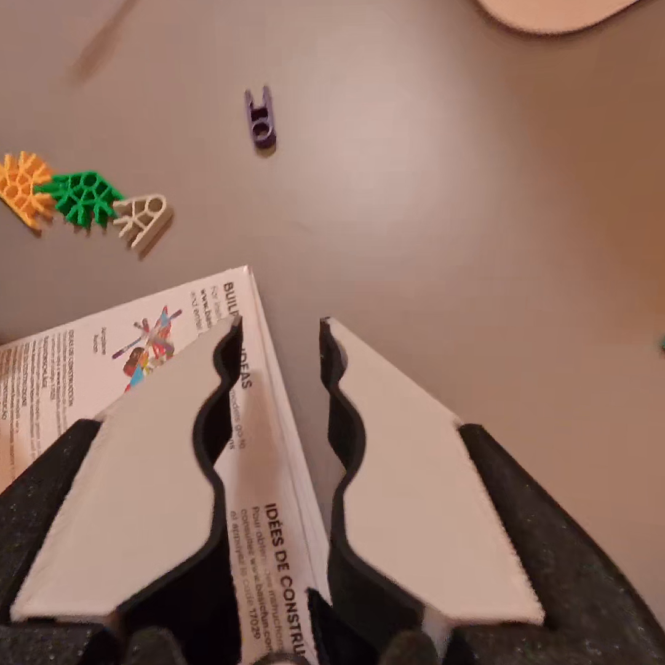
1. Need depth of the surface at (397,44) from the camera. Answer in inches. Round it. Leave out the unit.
8
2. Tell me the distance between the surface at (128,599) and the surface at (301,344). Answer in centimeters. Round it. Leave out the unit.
13
